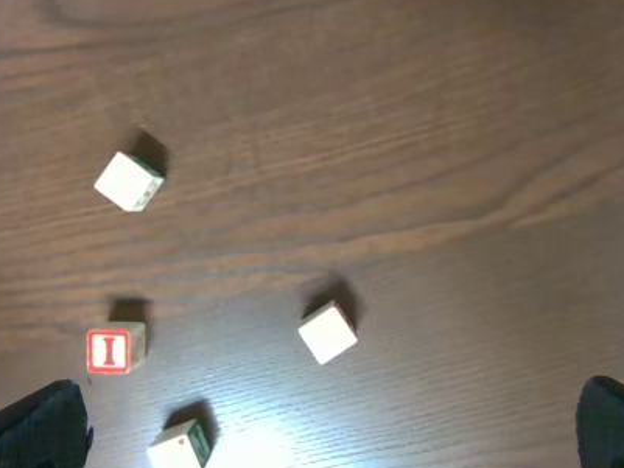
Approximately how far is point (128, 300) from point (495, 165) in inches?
11.47

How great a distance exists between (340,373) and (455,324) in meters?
0.093

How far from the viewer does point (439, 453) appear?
37.4 centimetres

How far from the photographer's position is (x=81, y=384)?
387mm

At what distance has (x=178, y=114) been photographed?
378 mm

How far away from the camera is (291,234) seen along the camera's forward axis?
1.233ft

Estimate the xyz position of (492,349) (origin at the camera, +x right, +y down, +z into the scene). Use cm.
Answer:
(13.3, 8.5, 37.0)

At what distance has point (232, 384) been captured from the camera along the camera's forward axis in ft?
1.250

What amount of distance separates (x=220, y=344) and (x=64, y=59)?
244mm

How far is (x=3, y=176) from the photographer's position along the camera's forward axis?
1.269ft

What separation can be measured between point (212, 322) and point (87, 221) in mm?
121

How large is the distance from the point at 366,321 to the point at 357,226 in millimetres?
71

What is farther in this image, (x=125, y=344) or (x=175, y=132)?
(x=175, y=132)

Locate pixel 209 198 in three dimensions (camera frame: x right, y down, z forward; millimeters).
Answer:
(-76, -27, 379)

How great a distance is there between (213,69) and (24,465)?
33.7 cm

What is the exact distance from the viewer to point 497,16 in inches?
14.30

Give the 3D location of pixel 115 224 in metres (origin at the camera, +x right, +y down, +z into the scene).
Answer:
(-0.147, -0.007, 0.383)

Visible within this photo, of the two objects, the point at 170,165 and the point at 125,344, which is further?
the point at 170,165

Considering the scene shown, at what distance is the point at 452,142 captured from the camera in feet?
1.206

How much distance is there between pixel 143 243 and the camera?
38.2cm
